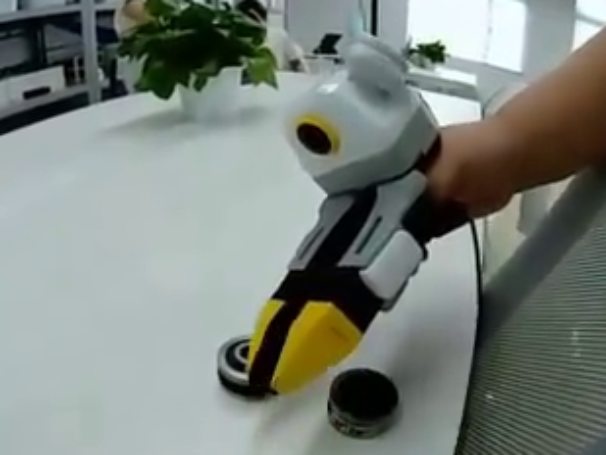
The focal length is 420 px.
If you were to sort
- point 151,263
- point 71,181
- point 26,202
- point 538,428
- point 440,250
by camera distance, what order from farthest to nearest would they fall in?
point 71,181
point 26,202
point 440,250
point 151,263
point 538,428

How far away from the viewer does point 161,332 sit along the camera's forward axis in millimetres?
291

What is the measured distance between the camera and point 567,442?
18.6cm

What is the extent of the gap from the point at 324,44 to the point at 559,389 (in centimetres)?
227.8

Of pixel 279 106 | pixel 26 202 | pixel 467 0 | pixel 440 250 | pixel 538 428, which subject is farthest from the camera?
pixel 467 0

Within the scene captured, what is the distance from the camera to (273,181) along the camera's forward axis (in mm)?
584

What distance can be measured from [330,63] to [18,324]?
2.082 m

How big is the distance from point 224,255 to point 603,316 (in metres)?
0.330

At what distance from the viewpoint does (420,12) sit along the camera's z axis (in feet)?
16.011

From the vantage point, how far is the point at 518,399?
0.810 feet

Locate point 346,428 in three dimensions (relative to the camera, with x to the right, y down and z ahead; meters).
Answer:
(0.027, 0.115, 0.221)

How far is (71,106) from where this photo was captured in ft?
8.399

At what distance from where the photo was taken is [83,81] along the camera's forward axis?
2513mm

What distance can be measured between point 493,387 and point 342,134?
0.214 m

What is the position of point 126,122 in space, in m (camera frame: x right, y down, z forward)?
(-0.429, -0.275, 0.952)

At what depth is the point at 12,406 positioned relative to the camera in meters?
0.208

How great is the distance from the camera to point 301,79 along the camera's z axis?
1.723 m

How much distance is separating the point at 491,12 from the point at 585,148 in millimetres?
5603

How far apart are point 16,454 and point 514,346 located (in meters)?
0.365

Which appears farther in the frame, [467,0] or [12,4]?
[467,0]

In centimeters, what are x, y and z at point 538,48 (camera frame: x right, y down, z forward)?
(308.3, -244.9, 445.3)

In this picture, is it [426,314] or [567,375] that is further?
[426,314]

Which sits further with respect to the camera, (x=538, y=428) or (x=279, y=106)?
(x=279, y=106)
